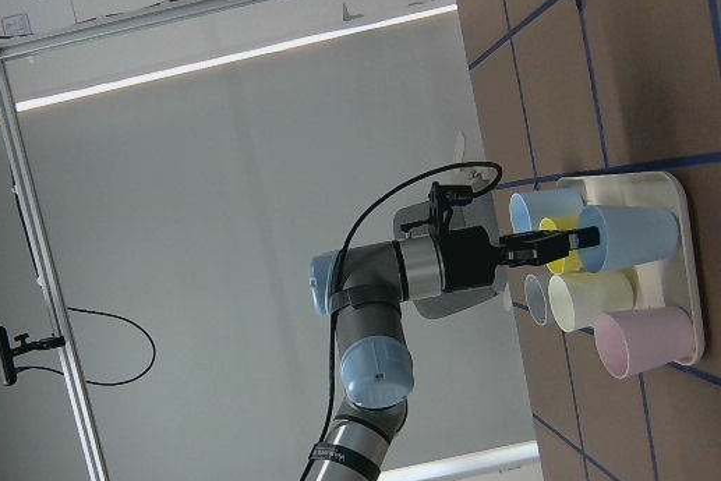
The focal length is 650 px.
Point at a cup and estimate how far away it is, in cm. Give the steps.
Location: (642, 339)
Endpoints: (640, 310), (650, 368)
Size in the image = sqrt((650 - 640)^2 + (368 - 310)^2) = 59 px
True size ≈ 6.4 cm
Depth = focal length * true size / size in the image = 650 * 6.4 / 59 = 70.5 cm
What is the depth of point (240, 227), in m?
2.527
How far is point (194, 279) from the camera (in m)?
2.550
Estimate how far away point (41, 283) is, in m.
1.343
